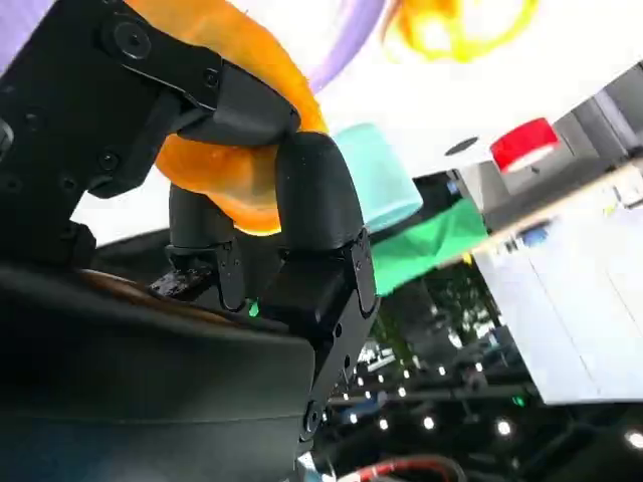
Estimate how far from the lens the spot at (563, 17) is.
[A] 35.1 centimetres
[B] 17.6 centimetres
[A] 35.1 centimetres
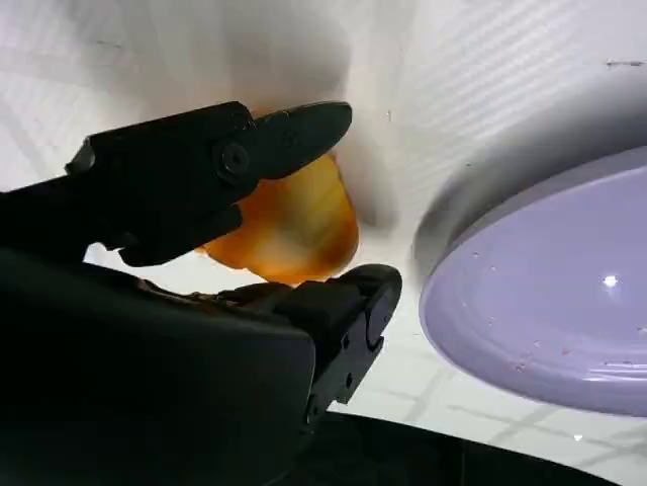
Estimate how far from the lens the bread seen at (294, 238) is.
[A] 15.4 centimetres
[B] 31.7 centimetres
[A] 15.4 centimetres
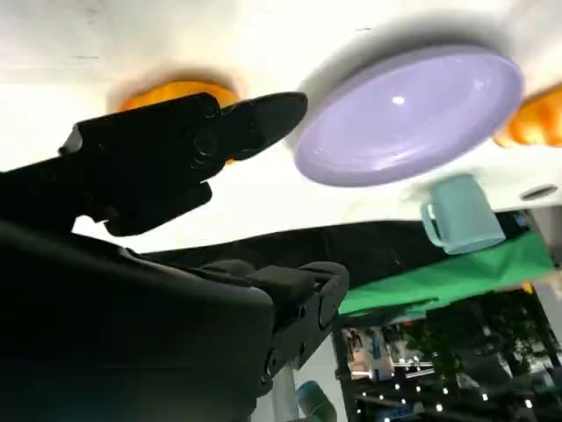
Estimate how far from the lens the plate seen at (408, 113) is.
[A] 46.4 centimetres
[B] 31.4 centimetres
[B] 31.4 centimetres
